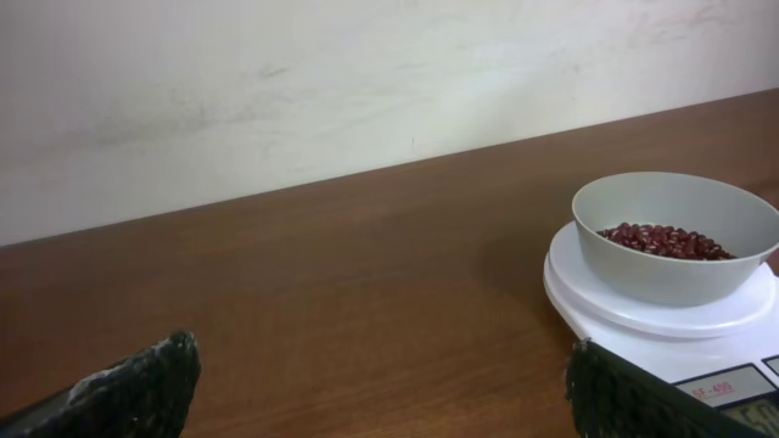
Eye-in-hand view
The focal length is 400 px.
**Tell the distance of the fingers tips to the scale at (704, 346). Use millimetres. No need to be exact.**
255 mm.

**In a straight line, how far is the white bowl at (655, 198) from the fingertips in millimetres? No need to be exact.**
317 mm.

